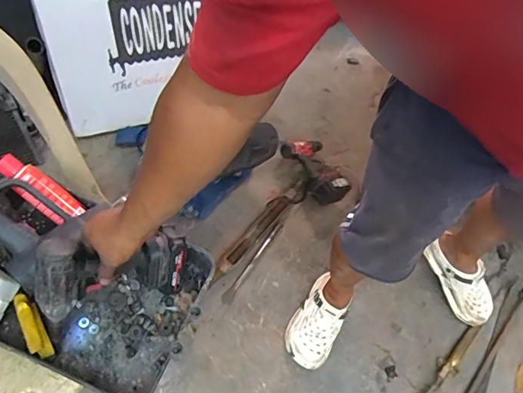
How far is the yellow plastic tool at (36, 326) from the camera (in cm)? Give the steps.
Edges: (19, 292), (45, 359)
Physical size across the line of sight: about 11.5 cm
Apparent size = sqrt((45 - 19)^2 + (359 - 292)^2) = 72 px
Focal length: about 430 px
Distance = focal length * physical size / apparent size = 430 * 11.5 / 72 = 68.7 cm
